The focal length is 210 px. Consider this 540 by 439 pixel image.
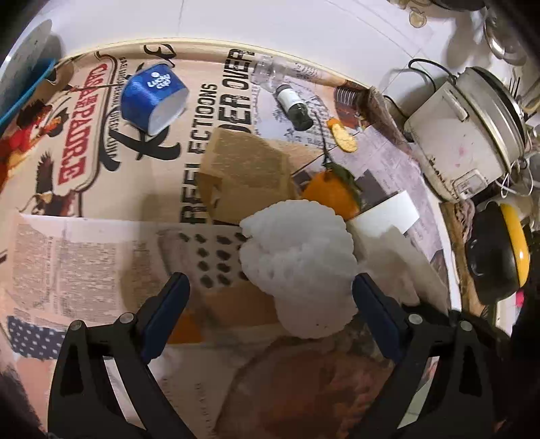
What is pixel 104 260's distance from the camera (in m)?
0.123

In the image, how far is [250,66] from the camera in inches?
10.63

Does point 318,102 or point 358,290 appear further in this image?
point 318,102

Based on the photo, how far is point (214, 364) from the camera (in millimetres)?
124

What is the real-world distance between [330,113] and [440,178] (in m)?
0.259

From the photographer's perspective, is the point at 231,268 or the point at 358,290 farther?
the point at 231,268

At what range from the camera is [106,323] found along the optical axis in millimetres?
105

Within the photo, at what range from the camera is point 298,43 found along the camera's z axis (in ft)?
0.837

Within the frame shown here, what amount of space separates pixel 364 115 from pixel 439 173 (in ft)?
0.638

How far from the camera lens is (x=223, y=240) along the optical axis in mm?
166

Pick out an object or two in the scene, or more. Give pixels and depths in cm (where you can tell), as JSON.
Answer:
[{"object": "white rice cooker", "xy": [469, 135]}, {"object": "white foam fruit net", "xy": [299, 260]}, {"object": "brown cardboard box", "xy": [243, 176], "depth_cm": 12.0}, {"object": "orange", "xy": [332, 198], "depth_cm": 17.7}, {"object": "blue paper cup", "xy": [154, 96], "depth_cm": 13.6}, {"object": "small dark bottle", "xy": [294, 108], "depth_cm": 24.2}]

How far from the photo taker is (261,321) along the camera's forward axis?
0.150m

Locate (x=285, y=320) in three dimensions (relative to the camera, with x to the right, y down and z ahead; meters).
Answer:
(0.011, 0.073, 0.134)

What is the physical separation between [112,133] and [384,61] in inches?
18.41

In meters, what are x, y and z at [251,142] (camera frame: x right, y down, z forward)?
(-0.012, -0.050, 0.130)

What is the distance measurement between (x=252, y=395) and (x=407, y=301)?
0.140m

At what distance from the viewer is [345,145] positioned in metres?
0.271

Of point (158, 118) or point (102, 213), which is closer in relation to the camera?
point (102, 213)
